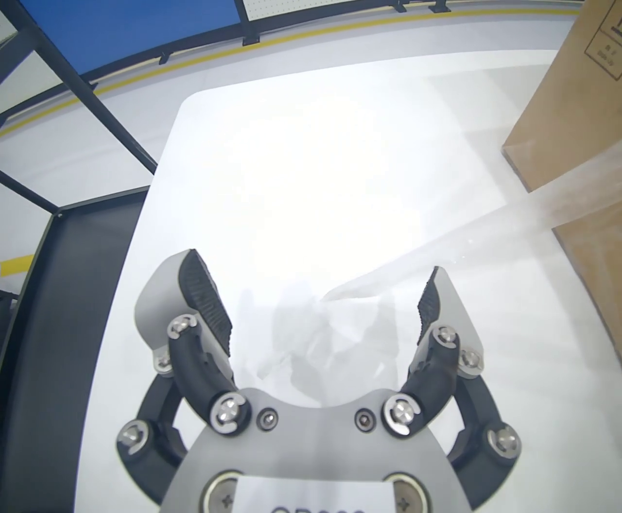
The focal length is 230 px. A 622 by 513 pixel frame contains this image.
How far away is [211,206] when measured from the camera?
253 millimetres

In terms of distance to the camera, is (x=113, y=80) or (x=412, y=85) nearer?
(x=412, y=85)

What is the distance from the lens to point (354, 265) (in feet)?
0.670

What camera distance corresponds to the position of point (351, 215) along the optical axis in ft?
0.743

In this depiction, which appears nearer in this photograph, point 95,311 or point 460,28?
point 95,311

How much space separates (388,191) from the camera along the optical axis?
23.2 centimetres

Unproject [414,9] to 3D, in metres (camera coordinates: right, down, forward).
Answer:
(0.761, -1.941, 1.661)

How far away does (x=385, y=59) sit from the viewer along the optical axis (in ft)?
4.596

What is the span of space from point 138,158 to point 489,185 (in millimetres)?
607

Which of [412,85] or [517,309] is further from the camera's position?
[412,85]

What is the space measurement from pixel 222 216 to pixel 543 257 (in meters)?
0.298

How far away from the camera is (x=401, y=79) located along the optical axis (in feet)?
1.000

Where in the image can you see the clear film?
(486, 228)

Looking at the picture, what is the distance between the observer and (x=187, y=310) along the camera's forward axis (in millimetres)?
81

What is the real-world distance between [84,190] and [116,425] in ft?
5.059

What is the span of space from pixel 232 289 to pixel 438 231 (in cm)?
19.1

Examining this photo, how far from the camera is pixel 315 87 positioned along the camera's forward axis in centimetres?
32.0

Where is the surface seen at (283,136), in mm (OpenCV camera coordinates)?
(-42, -150, 286)
